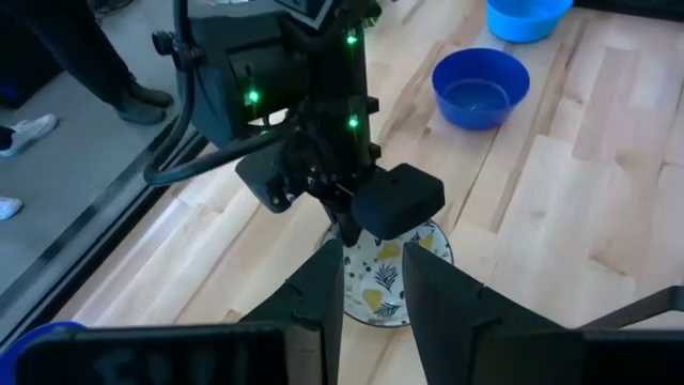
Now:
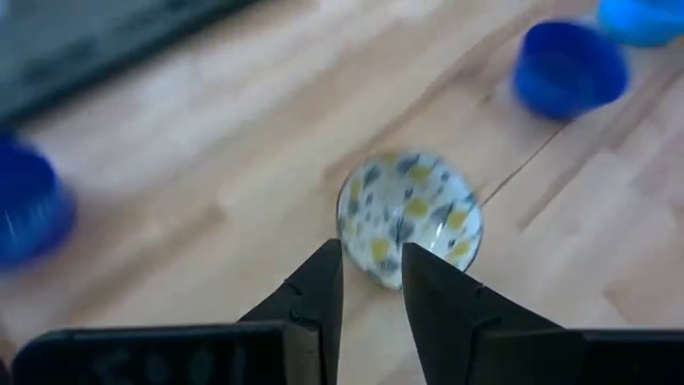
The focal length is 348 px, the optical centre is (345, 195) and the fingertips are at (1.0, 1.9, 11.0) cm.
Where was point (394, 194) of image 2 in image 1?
[367, 249]
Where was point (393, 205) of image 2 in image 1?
[370, 258]
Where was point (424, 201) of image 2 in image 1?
[394, 244]
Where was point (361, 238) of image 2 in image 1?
[353, 295]
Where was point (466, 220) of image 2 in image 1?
[434, 243]
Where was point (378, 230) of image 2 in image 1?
[365, 282]
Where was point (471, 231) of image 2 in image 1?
[441, 250]
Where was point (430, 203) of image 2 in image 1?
[399, 241]
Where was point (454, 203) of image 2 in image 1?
[419, 234]
